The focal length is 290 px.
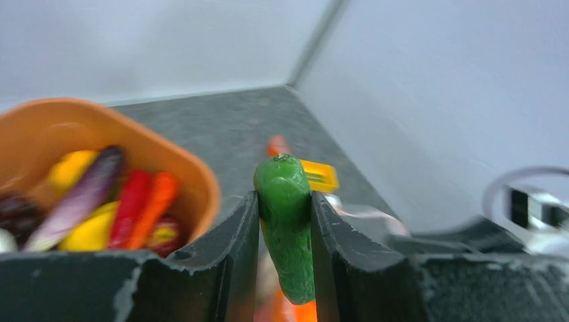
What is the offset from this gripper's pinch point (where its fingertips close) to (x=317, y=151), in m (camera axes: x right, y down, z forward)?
(0.082, -0.048, 0.672)

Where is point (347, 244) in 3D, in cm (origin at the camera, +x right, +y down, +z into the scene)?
(1.6, 2.3, 8.2)

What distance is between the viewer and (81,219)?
355 millimetres

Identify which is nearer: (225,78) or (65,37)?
(65,37)

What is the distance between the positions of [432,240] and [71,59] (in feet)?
2.126

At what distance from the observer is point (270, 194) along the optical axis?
0.452ft

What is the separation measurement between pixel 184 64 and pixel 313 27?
39.6cm

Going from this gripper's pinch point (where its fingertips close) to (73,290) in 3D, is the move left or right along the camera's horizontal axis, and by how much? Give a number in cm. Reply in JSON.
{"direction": "left", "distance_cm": 2.1}

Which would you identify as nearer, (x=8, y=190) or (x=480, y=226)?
(x=480, y=226)

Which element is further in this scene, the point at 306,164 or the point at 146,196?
the point at 306,164

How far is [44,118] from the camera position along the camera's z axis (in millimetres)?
382

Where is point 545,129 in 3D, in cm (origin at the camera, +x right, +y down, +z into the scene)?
(50.4, -6.3, 56.3)

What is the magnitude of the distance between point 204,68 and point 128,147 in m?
0.368

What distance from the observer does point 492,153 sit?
63.6 centimetres

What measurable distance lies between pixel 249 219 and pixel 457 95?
70.1 cm

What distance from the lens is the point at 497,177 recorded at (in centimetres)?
64.0

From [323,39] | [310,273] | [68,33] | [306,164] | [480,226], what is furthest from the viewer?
[323,39]

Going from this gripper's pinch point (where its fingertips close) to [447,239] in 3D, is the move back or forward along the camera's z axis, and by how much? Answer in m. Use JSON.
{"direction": "forward", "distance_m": 0.163}

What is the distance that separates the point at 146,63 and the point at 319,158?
0.478 m

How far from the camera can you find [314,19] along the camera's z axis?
82.4cm

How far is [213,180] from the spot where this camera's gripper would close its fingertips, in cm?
27.7

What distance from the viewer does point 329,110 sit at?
921mm

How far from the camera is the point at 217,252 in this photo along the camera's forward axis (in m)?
0.076

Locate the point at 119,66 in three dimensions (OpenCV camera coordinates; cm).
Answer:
(-34.5, -19.4, 58.6)

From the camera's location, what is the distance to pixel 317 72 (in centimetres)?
92.0

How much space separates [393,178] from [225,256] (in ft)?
2.665

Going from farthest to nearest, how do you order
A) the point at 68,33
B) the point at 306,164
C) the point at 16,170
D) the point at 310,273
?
the point at 306,164, the point at 68,33, the point at 16,170, the point at 310,273
